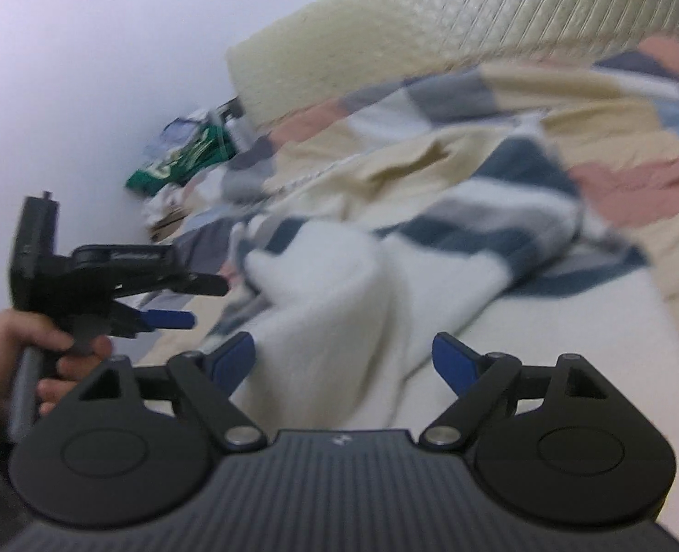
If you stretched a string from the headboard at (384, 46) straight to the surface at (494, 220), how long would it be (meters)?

0.901m

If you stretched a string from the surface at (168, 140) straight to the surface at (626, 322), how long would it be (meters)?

1.525m

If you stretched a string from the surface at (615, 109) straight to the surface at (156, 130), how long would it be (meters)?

1.628m

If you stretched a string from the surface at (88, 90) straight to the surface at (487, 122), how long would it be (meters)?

1.509m

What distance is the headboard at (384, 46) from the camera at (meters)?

0.884m

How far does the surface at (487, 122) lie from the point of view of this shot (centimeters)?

54.3cm

